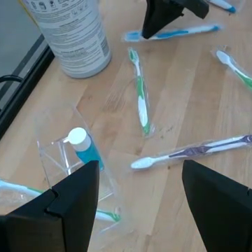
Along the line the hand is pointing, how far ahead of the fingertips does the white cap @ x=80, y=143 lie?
about 14.0 cm
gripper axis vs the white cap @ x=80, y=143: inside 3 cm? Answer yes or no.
no
